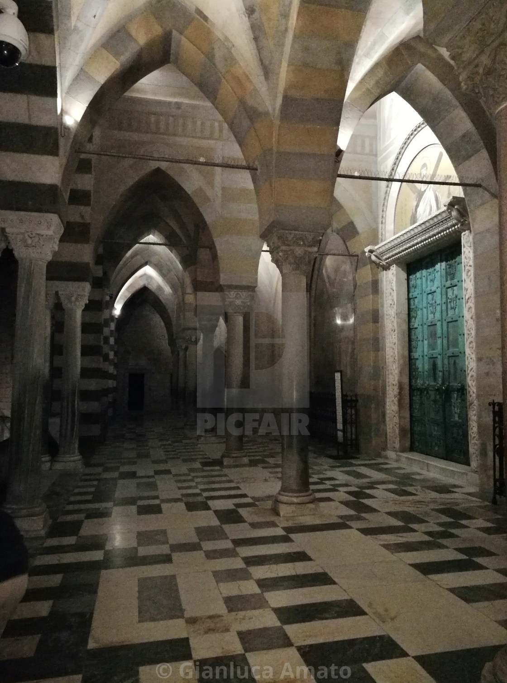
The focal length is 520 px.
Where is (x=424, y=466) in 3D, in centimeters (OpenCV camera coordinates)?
(272, 199, 821)

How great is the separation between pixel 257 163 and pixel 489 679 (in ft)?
17.6

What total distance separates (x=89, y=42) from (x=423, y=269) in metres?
6.13

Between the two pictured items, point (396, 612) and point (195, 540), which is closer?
point (396, 612)

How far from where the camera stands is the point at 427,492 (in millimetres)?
6660

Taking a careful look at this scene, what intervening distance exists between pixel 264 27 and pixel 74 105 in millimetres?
2174

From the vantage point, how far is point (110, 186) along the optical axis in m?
9.82

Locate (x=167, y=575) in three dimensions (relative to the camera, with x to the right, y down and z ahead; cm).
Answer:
(-64, 174, 385)

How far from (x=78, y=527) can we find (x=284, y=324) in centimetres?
300

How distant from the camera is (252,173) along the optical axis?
6340 mm

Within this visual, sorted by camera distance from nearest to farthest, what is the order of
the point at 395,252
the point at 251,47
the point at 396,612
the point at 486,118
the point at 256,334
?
the point at 396,612 < the point at 251,47 < the point at 486,118 < the point at 395,252 < the point at 256,334

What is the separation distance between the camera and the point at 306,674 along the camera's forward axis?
2.53 metres

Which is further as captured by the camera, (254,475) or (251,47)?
(254,475)

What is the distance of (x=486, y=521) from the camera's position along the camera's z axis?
532 centimetres

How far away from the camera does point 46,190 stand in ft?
16.8

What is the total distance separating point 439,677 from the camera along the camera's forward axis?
249 centimetres

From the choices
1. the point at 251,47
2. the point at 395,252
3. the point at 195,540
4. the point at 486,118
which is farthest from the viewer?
the point at 395,252

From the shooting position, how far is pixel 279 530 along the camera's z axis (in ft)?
16.3

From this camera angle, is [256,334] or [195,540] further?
[256,334]

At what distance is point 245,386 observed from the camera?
46.9 feet

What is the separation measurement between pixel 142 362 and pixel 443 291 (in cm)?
2059

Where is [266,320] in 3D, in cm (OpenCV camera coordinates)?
(43, -69, 1667)

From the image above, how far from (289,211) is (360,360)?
5229mm
